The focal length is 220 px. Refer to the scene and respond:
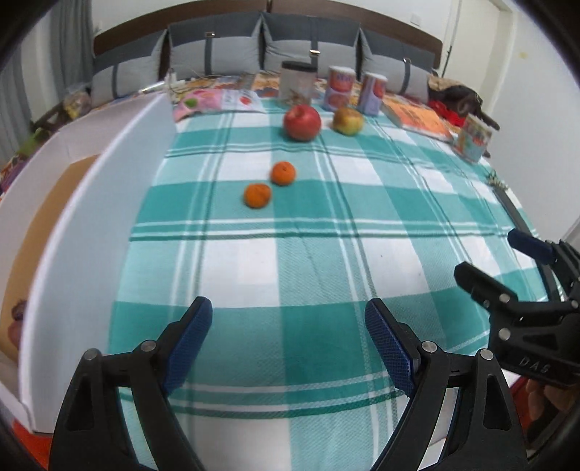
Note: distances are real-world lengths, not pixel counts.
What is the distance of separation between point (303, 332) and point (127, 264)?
20.1 cm

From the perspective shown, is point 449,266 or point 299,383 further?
point 449,266

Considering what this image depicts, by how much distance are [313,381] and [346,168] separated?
0.974 feet

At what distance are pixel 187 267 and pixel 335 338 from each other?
15.6cm

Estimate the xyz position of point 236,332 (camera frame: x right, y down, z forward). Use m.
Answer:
(-0.043, 0.079, 0.177)

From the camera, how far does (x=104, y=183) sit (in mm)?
167

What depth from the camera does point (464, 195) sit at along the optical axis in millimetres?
334

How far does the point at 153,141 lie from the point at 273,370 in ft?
1.132

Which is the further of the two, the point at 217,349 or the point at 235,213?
the point at 235,213

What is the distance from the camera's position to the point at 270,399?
144 millimetres

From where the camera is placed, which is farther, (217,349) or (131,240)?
(131,240)

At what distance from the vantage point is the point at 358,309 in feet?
0.644

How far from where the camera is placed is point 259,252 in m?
0.227

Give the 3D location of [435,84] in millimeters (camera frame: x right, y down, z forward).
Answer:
(966, -1014, 949)

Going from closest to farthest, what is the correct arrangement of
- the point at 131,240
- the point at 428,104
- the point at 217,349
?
the point at 217,349 < the point at 131,240 < the point at 428,104

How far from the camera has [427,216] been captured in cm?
28.6

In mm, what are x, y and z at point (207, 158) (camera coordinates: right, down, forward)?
(-126, -129, 323)

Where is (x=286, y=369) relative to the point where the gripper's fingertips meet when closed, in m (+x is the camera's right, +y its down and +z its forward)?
(0.000, 0.070, 0.030)

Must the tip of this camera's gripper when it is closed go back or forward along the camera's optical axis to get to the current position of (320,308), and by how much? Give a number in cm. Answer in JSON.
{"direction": "forward", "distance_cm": 6.5}

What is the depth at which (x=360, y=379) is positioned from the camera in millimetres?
156

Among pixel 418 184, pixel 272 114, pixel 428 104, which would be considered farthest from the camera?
pixel 428 104

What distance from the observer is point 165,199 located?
10.44 inches

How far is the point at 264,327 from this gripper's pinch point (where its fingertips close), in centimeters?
6.8

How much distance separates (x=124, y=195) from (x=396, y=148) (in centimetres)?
48.0

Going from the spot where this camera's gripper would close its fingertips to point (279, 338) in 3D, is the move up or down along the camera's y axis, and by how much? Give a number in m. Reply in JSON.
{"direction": "down", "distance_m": 0.048}

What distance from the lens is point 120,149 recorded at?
188 mm

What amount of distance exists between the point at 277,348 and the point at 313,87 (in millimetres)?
534
